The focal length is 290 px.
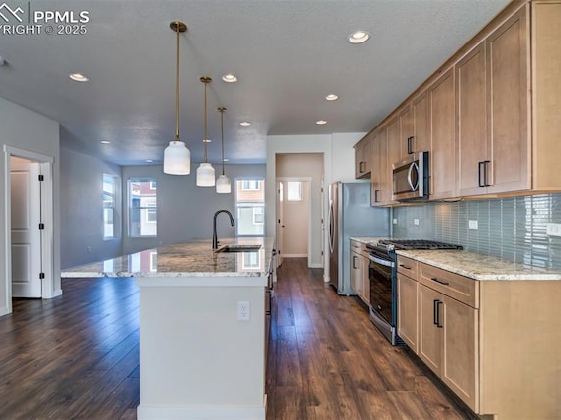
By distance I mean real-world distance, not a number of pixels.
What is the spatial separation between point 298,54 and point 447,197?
1730 millimetres

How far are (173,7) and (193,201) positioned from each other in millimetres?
6560

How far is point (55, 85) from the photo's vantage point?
3098 millimetres

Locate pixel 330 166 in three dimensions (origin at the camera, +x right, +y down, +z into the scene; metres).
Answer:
(0.88, -0.76, 5.16)

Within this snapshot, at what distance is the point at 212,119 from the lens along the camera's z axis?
4.23 metres

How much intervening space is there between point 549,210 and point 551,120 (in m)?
0.58

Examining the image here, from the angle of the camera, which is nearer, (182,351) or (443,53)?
(182,351)

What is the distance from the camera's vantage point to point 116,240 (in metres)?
8.03

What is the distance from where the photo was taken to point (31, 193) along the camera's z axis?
441cm

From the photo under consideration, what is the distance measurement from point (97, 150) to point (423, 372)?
691 centimetres

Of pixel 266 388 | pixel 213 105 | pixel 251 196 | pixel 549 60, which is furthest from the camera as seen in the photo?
pixel 251 196

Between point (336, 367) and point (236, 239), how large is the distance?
6.76ft

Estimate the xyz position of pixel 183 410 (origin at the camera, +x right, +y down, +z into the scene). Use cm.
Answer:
(-59, 123, 181)

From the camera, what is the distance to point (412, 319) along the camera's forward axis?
2.48m

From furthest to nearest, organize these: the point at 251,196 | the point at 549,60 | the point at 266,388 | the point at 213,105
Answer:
the point at 251,196
the point at 213,105
the point at 266,388
the point at 549,60

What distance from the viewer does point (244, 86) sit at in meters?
3.10

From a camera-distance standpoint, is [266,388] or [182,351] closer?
[182,351]

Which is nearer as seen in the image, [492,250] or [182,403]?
[182,403]

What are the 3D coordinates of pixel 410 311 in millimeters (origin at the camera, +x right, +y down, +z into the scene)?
(1107, 870, 2510)

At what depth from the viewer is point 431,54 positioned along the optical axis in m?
2.46

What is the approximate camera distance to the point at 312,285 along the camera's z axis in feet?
17.0

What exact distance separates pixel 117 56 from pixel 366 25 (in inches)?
80.1

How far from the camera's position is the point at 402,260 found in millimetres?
2649
